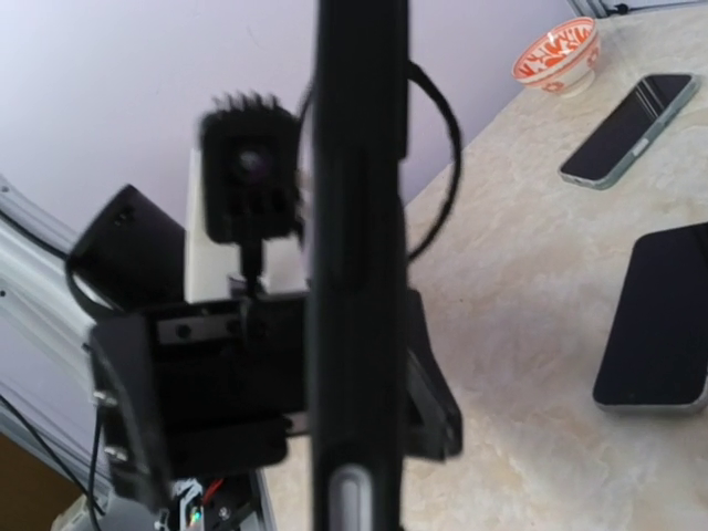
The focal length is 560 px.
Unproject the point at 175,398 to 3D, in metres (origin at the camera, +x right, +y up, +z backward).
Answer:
(-0.068, -0.052, -0.212)

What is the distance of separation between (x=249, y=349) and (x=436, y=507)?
0.22 metres

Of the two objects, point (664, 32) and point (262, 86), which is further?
point (262, 86)

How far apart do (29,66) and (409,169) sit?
1.690 feet

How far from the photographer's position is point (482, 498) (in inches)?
13.31

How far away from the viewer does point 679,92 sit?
0.46 metres

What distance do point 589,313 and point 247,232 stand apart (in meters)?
0.28

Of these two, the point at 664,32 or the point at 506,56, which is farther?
the point at 506,56

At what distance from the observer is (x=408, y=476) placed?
39.8 centimetres

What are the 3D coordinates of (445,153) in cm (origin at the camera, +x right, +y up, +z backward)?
(13.7, 16.0, -78.7)

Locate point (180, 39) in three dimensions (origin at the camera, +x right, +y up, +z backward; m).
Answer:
(-0.207, 0.279, -0.653)

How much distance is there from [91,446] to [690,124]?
2.762ft

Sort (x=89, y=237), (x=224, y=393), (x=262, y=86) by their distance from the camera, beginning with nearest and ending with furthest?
1. (x=224, y=393)
2. (x=89, y=237)
3. (x=262, y=86)

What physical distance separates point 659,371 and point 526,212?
0.26m

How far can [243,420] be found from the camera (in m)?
0.22

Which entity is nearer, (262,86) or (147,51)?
(147,51)

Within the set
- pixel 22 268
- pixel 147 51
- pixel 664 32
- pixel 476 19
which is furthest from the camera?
pixel 476 19

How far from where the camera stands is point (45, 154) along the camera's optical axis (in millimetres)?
647

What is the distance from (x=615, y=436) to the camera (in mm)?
301

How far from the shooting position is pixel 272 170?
0.20 m

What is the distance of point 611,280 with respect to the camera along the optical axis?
1.278 ft

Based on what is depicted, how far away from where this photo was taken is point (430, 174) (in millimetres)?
791

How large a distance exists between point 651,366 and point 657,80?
0.34m
